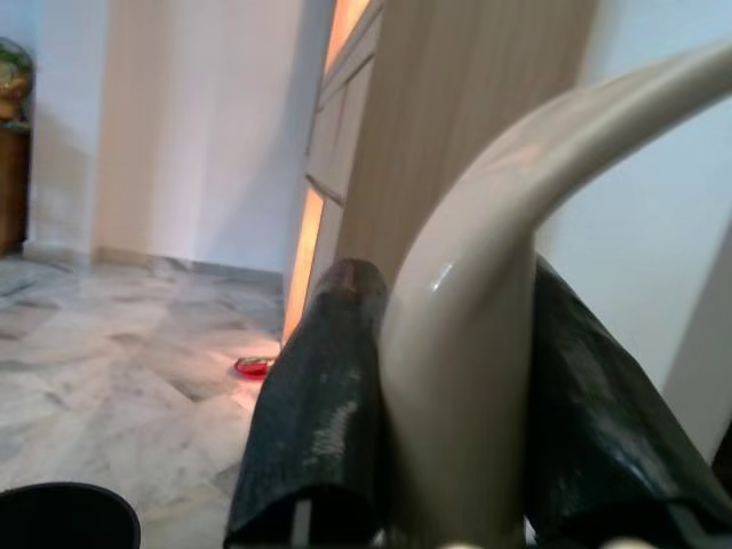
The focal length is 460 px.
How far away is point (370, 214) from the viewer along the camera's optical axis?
954 mm

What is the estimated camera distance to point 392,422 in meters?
0.06

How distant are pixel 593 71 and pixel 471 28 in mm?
282

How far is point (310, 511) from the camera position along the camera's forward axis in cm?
8.4

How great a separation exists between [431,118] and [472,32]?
19.6cm

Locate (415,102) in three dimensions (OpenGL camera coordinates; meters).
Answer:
(0.100, 0.324, -0.908)

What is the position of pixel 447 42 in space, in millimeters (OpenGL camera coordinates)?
(166, 449, -925)

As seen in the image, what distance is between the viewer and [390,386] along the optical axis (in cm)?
6.4

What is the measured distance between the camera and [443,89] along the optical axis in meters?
0.92

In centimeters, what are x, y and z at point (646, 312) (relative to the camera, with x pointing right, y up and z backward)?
(46.9, -7.6, -76.6)

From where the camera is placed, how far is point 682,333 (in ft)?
2.33

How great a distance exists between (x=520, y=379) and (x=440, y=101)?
3.038 ft

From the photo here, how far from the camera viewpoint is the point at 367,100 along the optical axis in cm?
90.6

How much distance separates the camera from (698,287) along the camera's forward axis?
0.70 metres

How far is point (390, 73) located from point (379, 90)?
0.140ft

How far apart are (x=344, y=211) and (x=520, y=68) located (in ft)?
1.55

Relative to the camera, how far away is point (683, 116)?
0.296 ft

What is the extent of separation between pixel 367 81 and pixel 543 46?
380mm
